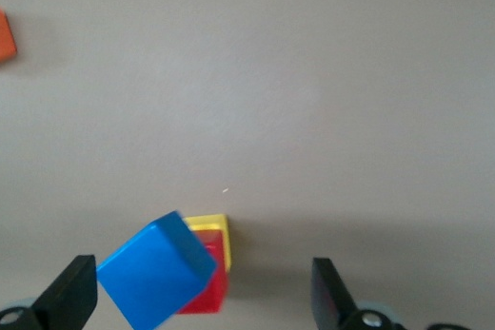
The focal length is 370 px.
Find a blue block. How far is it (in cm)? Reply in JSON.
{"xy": [164, 266], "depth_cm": 21.2}
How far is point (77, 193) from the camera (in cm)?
37.1
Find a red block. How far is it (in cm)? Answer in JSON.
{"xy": [207, 302], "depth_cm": 24.2}
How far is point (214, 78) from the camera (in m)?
0.36
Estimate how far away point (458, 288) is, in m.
0.33
